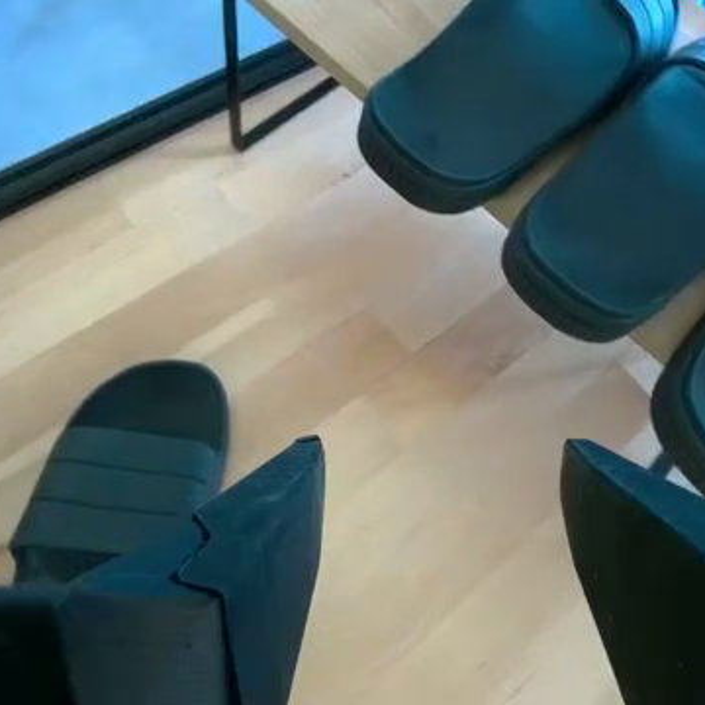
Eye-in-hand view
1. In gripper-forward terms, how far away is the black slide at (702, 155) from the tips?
about 22.4 centimeters
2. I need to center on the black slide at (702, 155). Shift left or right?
right
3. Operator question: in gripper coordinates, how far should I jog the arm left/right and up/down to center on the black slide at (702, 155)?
15.0 centimeters to the right and 4.4 centimeters up
